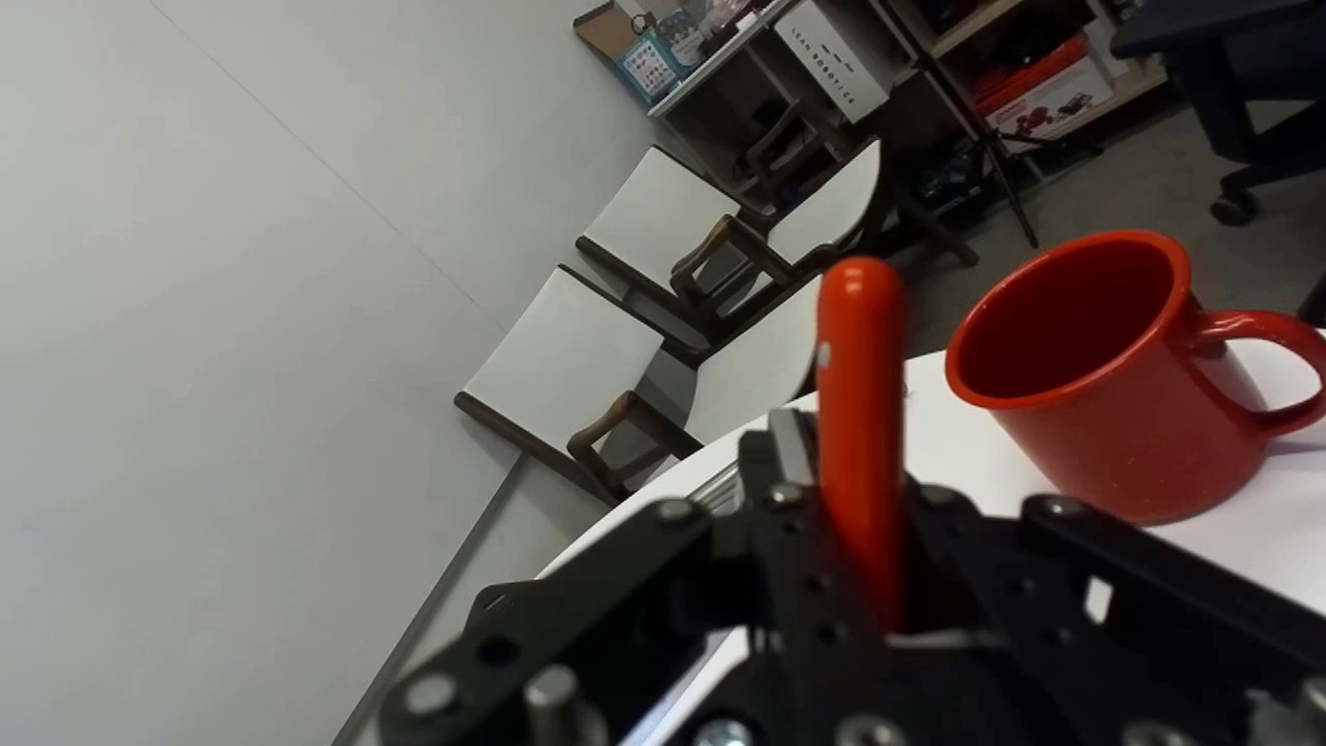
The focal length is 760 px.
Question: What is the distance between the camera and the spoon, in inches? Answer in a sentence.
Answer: The depth of the spoon is 4.6 in.

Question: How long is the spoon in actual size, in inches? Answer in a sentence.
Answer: Taking its longest dimension, the spoon measures about 1.9 in.

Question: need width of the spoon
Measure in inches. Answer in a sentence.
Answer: The breadth of the spoon is about 0.5 in.

